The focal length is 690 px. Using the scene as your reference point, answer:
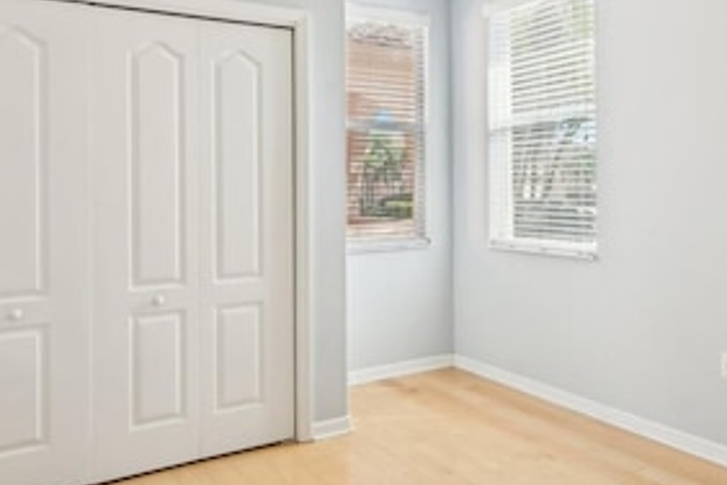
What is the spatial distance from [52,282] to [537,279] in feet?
8.29

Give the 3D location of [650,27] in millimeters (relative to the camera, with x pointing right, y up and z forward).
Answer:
(1401, 1053, 3179)

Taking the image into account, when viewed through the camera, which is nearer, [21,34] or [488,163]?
[21,34]

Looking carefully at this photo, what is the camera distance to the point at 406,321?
15.0 ft

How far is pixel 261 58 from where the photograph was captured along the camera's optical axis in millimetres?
3275

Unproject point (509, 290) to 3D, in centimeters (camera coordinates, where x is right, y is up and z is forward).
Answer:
(91, -27, 423)

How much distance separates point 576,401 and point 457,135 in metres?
1.84

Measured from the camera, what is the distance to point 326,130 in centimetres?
347

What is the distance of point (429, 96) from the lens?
4.53 m

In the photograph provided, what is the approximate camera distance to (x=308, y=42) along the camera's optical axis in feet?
10.9

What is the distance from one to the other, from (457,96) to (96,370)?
9.04 ft

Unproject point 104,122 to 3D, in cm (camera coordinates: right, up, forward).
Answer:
(-108, 52, 293)

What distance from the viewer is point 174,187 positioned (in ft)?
10.2

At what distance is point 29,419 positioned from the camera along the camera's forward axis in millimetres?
2901

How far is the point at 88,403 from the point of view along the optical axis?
3005 mm

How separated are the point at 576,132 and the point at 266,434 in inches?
88.2

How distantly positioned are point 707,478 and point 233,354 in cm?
214

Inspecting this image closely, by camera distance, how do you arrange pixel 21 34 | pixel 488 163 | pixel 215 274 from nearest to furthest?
pixel 21 34
pixel 215 274
pixel 488 163

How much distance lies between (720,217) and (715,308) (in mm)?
403

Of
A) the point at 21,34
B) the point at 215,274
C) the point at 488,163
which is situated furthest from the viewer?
the point at 488,163

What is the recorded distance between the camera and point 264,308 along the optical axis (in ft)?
11.1

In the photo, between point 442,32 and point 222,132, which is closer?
point 222,132

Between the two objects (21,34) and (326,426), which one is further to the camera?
(326,426)
